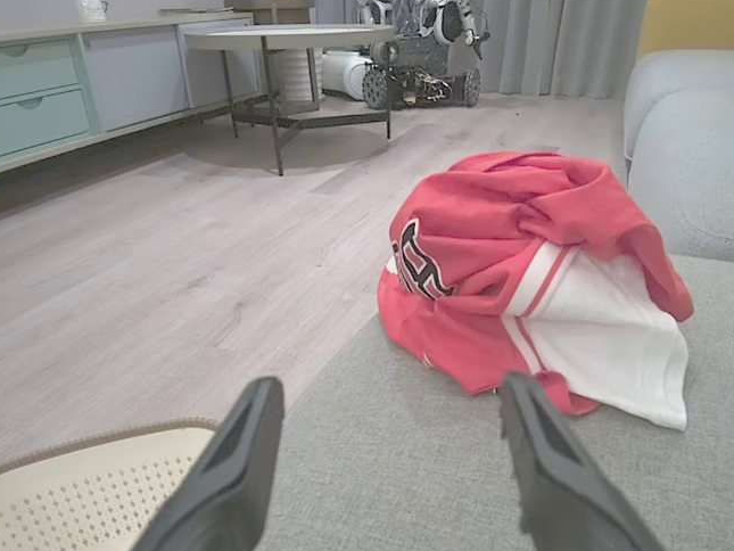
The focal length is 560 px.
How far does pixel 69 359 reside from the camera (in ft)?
3.477

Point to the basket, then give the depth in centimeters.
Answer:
[35, 514], 61.9 centimeters

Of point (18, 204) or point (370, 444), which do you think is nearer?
point (370, 444)

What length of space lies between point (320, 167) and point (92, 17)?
38.26 inches

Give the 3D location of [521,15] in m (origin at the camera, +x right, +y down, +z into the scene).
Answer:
(0.969, -1.612, 3.614)

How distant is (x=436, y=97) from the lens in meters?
3.354

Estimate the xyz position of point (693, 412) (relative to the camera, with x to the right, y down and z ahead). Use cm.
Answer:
(18.3, 7.6, 29.5)

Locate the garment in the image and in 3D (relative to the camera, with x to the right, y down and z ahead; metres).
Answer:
(526, 263), at (0.087, -0.006, 0.301)

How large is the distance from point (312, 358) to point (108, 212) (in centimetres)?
112.6

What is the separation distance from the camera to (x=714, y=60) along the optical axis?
207.5 cm

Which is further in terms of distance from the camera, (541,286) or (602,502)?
(541,286)

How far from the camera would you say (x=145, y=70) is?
2248 mm

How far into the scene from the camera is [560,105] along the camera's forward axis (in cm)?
336.5

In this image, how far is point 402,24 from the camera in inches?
140.15

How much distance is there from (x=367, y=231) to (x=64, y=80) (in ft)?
3.860

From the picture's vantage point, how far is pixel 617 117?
9.956ft

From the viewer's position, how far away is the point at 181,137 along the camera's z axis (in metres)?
2.799

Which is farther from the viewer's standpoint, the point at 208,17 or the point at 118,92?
the point at 208,17

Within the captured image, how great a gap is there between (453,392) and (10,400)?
3.017ft
